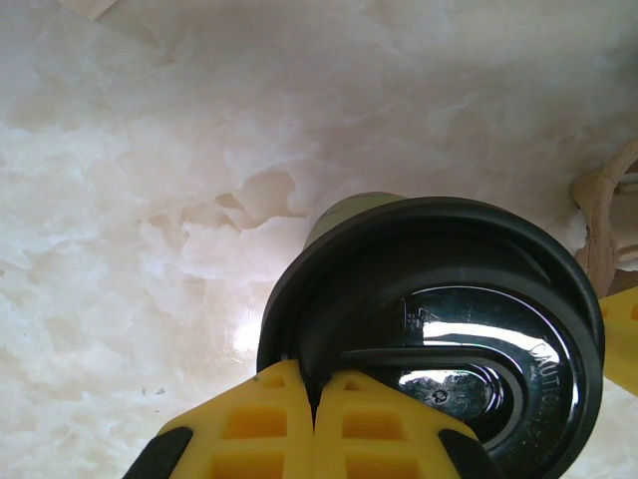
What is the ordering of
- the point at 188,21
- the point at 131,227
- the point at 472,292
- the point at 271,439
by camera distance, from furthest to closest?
the point at 131,227, the point at 188,21, the point at 472,292, the point at 271,439

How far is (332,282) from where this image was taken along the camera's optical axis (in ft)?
0.287

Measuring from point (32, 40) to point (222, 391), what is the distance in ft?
0.655

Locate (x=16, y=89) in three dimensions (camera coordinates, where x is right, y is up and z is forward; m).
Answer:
(-0.138, 0.072, 0.181)

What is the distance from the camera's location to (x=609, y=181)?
0.497ft

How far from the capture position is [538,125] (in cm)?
18.8

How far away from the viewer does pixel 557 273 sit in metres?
0.096

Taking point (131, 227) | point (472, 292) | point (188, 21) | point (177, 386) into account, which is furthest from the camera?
point (177, 386)

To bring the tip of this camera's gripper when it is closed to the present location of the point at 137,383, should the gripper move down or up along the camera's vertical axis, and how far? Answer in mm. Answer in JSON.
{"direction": "down", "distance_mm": 47}

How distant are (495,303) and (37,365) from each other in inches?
9.69

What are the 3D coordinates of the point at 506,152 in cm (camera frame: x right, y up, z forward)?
(9.6, 4.5, 19.1)

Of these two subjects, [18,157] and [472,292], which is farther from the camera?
[18,157]

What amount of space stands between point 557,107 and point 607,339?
11.2cm

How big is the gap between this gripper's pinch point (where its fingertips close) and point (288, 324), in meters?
0.016

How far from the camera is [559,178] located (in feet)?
0.640

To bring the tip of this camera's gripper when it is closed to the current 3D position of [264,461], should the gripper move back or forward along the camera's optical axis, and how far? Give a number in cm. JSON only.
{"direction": "back", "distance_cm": 3.4}

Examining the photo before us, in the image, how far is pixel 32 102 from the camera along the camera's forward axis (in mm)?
183

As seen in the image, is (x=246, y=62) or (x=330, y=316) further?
(x=246, y=62)

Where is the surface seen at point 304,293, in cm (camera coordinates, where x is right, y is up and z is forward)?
(-0.2, -1.2, 9.2)

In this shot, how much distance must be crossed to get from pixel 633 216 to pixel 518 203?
0.059 m

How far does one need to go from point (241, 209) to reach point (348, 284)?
0.411ft

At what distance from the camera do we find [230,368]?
22.3 cm

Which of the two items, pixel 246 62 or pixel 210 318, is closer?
pixel 246 62

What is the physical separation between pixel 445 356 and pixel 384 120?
13.0 centimetres

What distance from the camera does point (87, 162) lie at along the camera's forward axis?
0.626 ft

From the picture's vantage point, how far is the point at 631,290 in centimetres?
13.8

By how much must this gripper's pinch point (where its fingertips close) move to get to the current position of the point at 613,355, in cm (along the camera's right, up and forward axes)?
(10.5, -0.5, 4.2)
